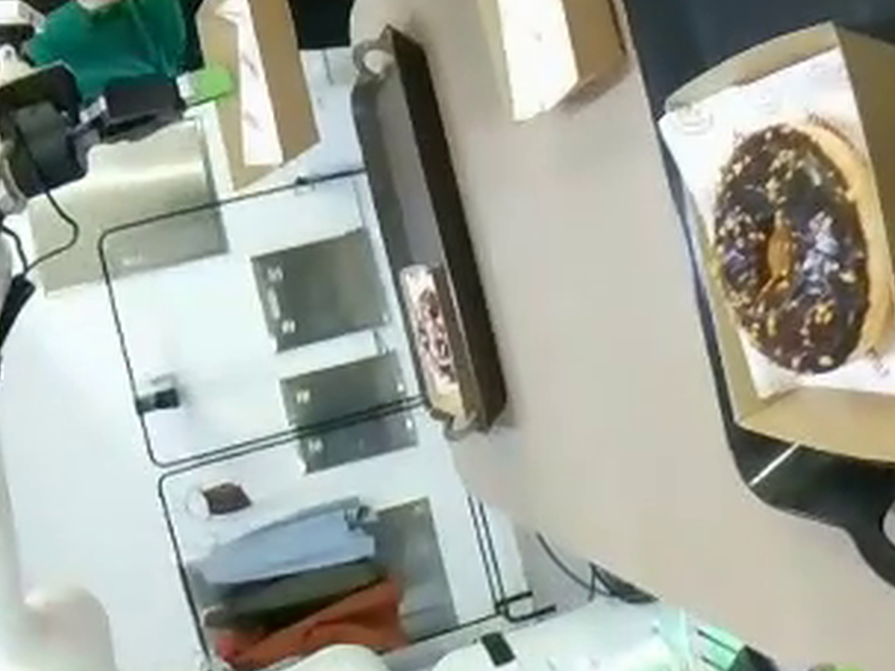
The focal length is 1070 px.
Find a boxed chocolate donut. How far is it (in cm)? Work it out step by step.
Pixel: (796, 145)
Opposite edges: (769, 42), (876, 458)
Span in pixels = √((876 − 769)² + (458 − 42)²) = 430 px
Real span ≈ 14.7 cm
Distance = focal length × real span ÷ span in pixels = 1070 × 14.7 ÷ 430 = 36.6 cm
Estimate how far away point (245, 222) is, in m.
4.42
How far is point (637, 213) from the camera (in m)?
0.58
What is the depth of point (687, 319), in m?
0.55
